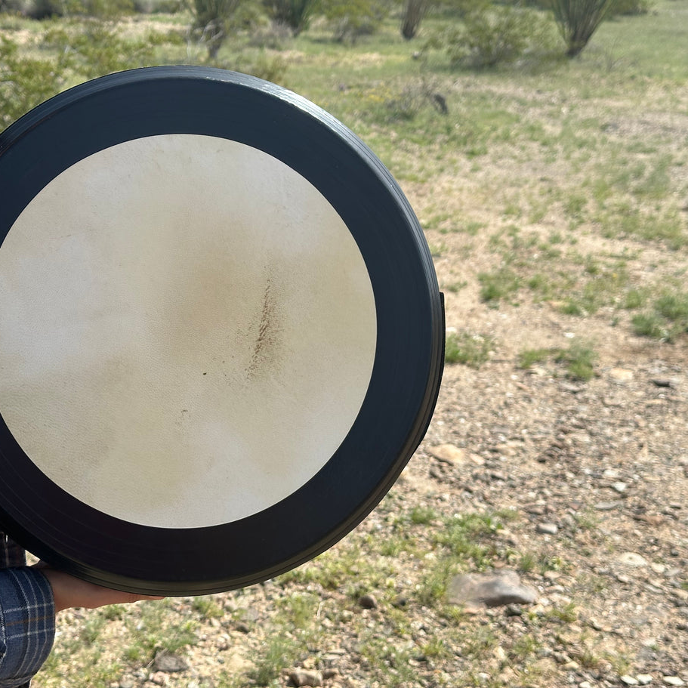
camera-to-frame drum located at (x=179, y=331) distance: 93.0 centimeters.
